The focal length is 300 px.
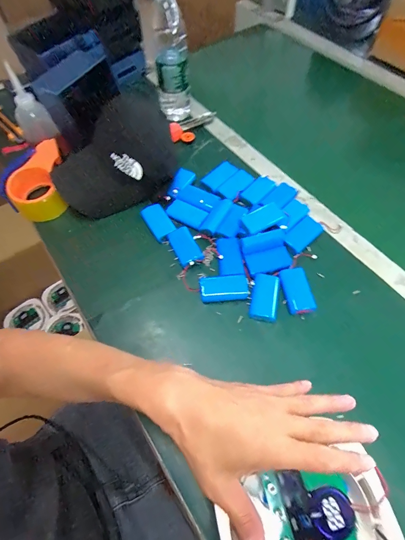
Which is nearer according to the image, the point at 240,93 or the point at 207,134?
the point at 207,134

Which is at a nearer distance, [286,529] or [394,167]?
[286,529]

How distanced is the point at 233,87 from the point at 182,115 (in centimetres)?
13.7

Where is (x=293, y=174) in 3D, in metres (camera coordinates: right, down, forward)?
(0.273, -0.287, 0.902)

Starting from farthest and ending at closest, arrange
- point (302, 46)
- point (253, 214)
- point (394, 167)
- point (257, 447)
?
point (394, 167) → point (302, 46) → point (253, 214) → point (257, 447)

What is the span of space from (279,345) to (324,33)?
37.13 inches

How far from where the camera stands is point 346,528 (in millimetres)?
239

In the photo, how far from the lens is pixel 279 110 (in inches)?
30.41

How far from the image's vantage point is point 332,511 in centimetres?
24.4

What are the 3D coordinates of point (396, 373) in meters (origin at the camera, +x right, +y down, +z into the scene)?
(0.262, 0.139, 0.404)

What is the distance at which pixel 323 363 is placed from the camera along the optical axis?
42.3 cm

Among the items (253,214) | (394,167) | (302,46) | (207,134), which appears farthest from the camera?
(394,167)

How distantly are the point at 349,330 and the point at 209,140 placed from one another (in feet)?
1.439

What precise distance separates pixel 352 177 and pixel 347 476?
779mm

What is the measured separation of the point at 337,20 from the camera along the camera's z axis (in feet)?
2.711

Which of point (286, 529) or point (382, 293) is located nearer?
point (286, 529)

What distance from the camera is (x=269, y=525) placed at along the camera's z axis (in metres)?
0.244

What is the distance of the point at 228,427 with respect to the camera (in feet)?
0.734

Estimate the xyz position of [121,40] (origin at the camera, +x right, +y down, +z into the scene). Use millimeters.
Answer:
(-159, -452, 590)

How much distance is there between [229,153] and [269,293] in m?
0.310

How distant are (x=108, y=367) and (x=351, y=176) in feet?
2.741

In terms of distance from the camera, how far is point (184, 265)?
46.1 cm

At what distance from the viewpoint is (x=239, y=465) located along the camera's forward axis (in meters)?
0.220
